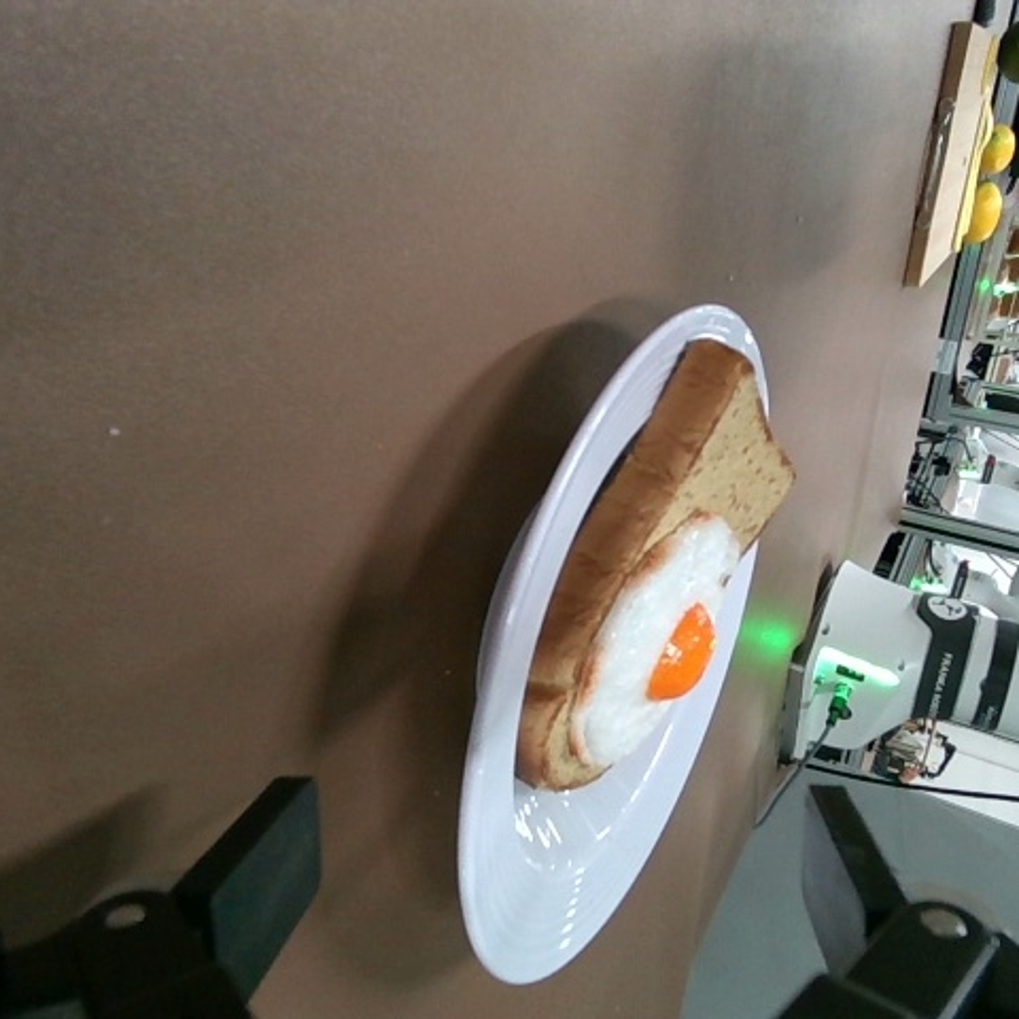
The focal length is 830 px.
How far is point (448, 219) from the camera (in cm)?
18.1
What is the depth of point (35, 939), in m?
0.132
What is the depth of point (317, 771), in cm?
18.5
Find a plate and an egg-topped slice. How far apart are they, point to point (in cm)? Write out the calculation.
Plate: pixel (550, 860), depth ~ 26.0 cm
Egg-topped slice: pixel (659, 635), depth ~ 24.8 cm
Offset across the image ~ 8.1 cm
Depth offset = 26.0 - 24.8 = 1.2 cm
Total distance = sqrt(offset across the image**2 + depth offset**2) = sqrt(8.1**2 + 1.2**2) = 8.2 cm
